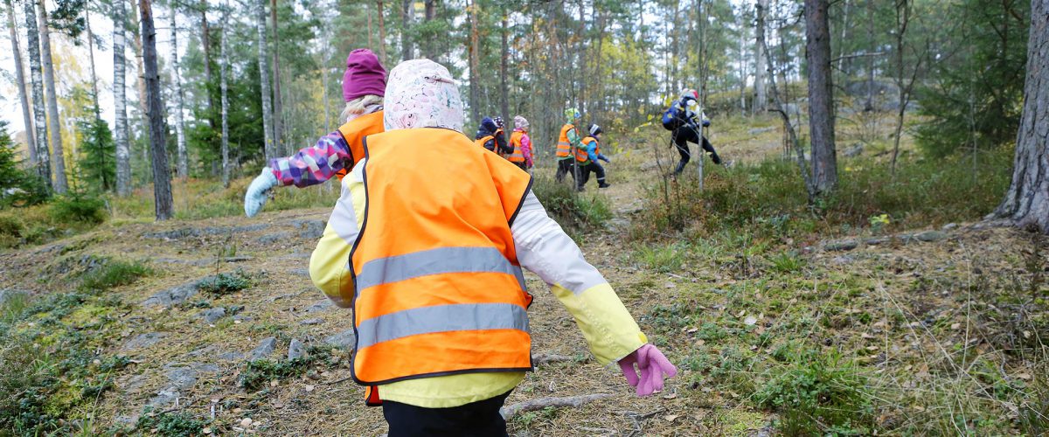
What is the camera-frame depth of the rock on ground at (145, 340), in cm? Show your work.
Edge pixels: (125, 343), (164, 337)
Physical size across the view ≈ 30.3 cm
Size in the image = √((164 - 125)² + (343 - 337)²) = 39 px
Focal length ≈ 530 px
Depth = focal length × physical size / size in the image = 530 × 30.3 / 39 = 411.8 cm
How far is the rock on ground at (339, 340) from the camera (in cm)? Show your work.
Edge pixels: (324, 342), (353, 331)
Physical size across the view ≈ 24.3 cm
Size in the image = √((353 - 324)² + (342 - 331)²) = 31 px
Depth = focal length × physical size / size in the image = 530 × 24.3 / 31 = 415.5 cm
